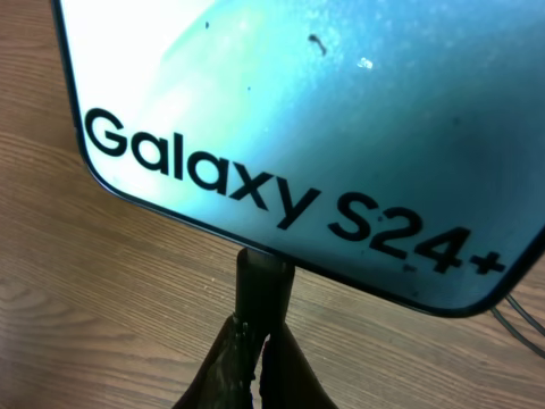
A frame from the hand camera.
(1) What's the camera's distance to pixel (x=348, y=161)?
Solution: Roughly 5.0 cm
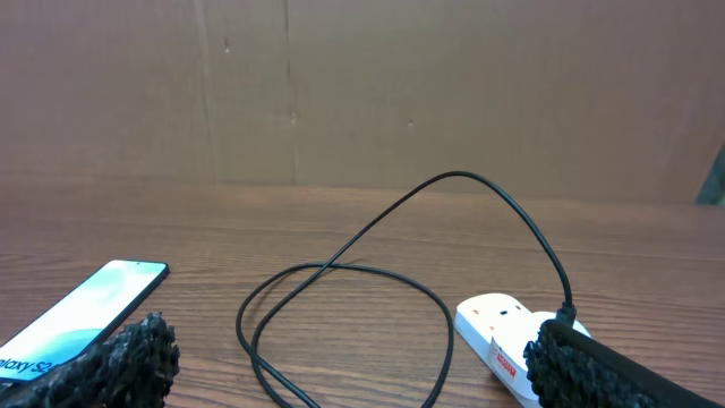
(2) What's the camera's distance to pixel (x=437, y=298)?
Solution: Roughly 37.8 cm
